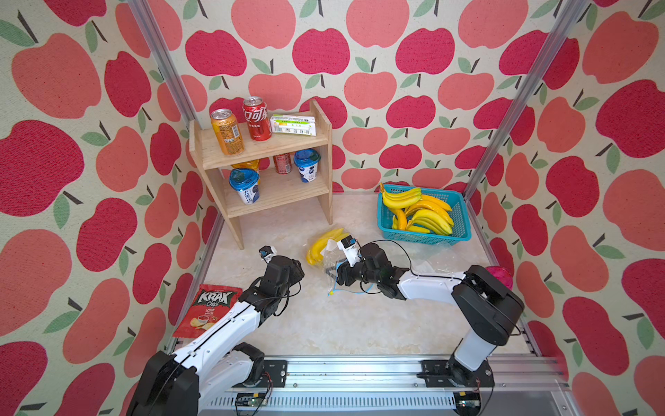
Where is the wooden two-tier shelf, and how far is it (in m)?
(276, 190), 0.955 m
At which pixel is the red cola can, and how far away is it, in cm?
(255, 110), 70.2 cm
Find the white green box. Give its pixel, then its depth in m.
(304, 125), 0.775 m
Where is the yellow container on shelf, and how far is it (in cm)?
(253, 164), 89.3 cm
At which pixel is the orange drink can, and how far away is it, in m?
(224, 122), 0.654 m
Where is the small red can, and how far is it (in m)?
(283, 162), 0.954 m
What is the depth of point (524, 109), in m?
0.907
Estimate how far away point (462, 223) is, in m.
1.010
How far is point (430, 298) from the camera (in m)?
0.596
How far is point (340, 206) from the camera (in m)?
1.188
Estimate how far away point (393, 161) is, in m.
1.147
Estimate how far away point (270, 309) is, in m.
0.615
